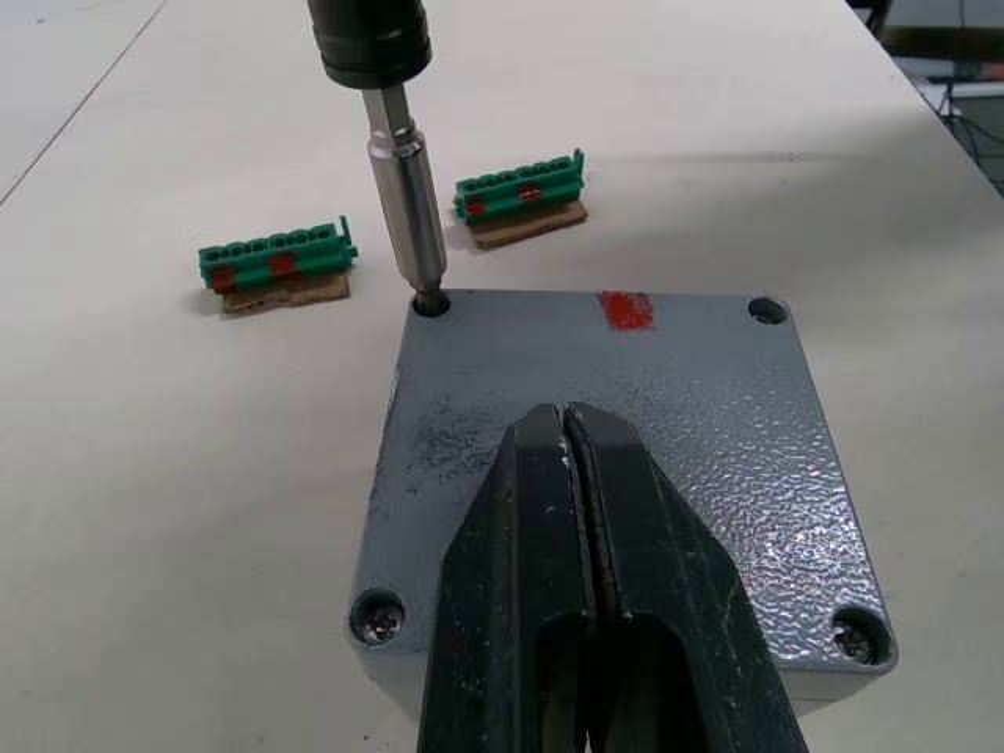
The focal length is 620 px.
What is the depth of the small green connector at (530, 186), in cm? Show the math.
Physical span: about 4.7 cm
Edges: (455, 207), (582, 173)
Apparent span = sqrt((582 - 455)^2 + (207 - 173)^2) = 131 px
Distance = focal length * physical span / apparent span = 620 * 4.7 / 131 = 22.2 cm
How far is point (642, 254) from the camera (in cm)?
21.3
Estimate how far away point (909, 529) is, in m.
0.145
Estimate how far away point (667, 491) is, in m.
0.079
